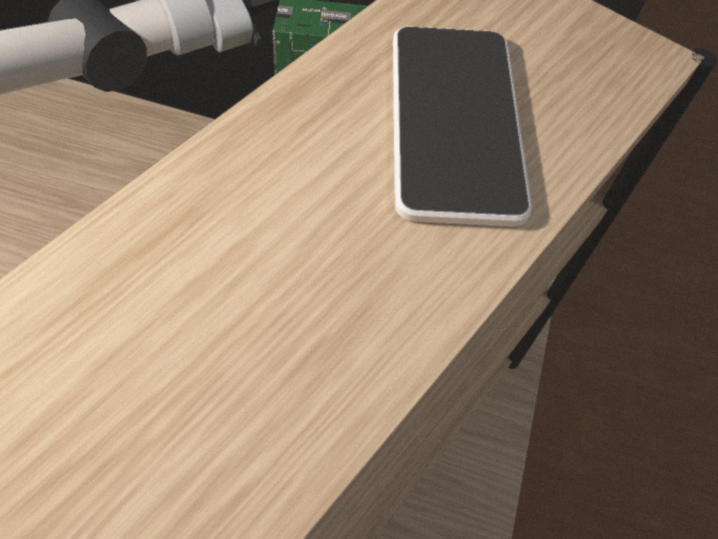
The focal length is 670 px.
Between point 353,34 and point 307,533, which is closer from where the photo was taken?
point 307,533

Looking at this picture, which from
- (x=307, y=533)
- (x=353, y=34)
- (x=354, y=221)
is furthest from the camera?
(x=353, y=34)

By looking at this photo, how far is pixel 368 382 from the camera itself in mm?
292

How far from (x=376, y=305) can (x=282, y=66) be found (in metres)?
0.436

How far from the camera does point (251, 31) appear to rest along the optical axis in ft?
2.333

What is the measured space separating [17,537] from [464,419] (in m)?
0.560

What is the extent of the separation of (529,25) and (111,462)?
0.347 m

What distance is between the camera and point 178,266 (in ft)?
1.038

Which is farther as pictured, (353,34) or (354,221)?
(353,34)

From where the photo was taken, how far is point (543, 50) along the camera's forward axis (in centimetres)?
41.4

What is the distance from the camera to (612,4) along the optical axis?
91.9 cm

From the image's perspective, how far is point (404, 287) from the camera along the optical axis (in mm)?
319

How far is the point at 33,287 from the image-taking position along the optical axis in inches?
12.03

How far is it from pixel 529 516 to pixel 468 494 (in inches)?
31.56

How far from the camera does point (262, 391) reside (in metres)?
0.287

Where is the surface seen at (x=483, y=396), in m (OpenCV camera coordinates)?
(0.141, 0.143, 0.766)

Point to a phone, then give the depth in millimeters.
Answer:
(457, 129), 363 millimeters

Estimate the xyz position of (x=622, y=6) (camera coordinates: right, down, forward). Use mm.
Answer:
(355, -354, 918)
